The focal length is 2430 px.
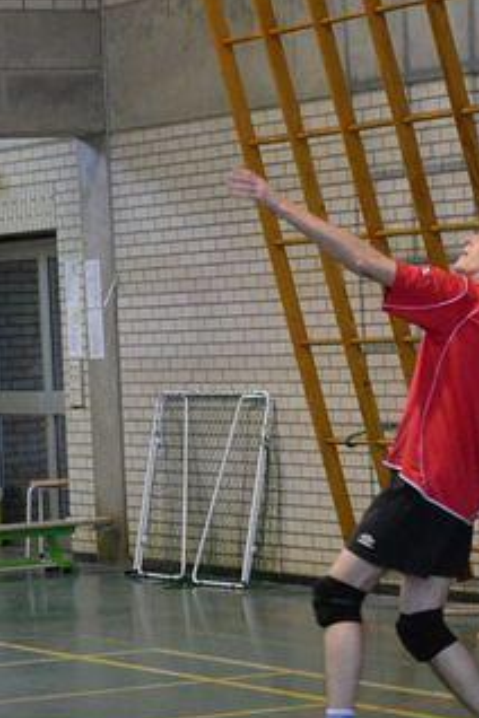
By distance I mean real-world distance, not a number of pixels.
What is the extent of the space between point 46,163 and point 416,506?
9.76m

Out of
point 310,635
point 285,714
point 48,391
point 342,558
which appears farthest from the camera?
point 48,391

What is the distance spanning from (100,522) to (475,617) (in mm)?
4412

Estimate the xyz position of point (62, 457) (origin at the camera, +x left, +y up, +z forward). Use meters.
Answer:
(1.32, -0.73, 18.14)

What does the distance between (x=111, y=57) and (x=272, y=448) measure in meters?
3.02

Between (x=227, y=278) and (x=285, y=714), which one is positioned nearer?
(x=285, y=714)

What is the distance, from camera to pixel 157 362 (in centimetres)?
1572

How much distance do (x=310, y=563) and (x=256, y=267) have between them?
1.81 m

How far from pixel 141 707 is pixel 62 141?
7.56m

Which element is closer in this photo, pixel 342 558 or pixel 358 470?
pixel 342 558

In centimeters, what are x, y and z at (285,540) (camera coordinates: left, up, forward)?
(-28, -108, 1450)

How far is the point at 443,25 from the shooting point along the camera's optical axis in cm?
1181

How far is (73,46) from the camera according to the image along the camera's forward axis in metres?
16.0

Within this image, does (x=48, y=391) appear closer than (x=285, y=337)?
No

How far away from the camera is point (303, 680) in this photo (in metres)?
10.3

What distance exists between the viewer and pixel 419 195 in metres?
12.2

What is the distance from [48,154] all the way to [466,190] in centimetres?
503

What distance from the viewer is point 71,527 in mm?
15469

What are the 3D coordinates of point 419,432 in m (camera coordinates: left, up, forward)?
(-0.57, -0.23, 7.68)

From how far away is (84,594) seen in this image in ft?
47.0

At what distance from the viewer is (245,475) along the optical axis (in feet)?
49.0

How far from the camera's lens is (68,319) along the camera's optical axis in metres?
16.6

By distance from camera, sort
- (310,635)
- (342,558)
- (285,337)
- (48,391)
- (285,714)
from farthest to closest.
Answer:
(48,391)
(285,337)
(310,635)
(285,714)
(342,558)
